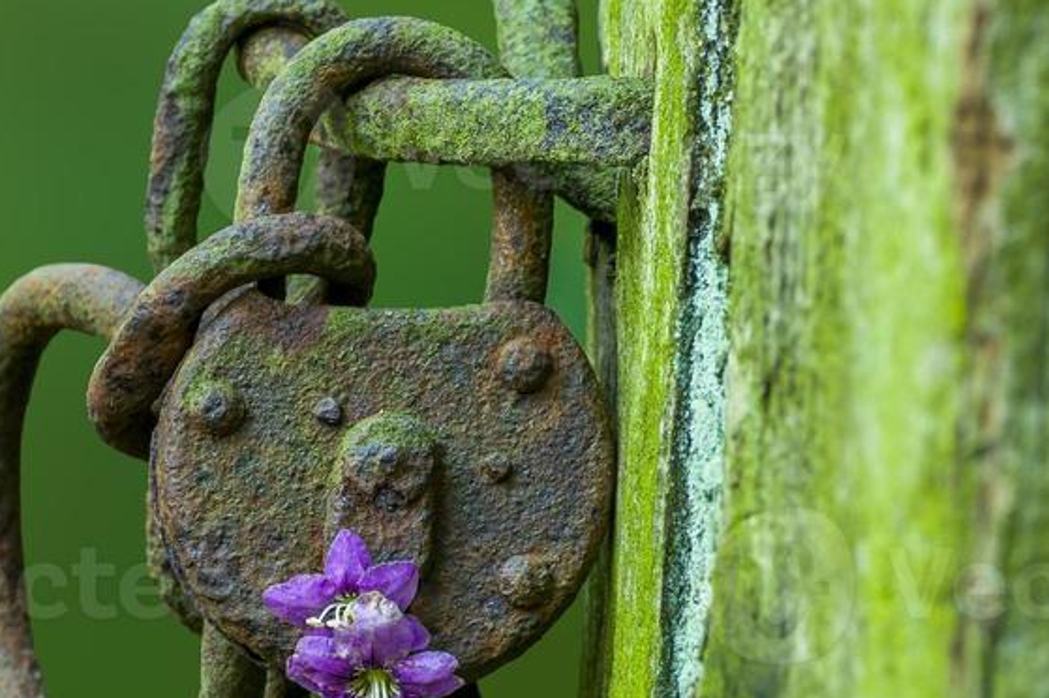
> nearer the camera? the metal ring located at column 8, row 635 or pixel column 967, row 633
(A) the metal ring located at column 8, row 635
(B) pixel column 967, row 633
B
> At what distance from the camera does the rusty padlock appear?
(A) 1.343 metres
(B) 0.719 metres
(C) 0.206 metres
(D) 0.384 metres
D
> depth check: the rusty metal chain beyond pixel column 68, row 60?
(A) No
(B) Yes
A
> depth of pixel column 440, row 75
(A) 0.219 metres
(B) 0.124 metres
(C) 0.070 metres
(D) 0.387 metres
D
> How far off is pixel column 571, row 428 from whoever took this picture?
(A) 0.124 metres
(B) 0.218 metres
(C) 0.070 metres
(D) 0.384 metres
D
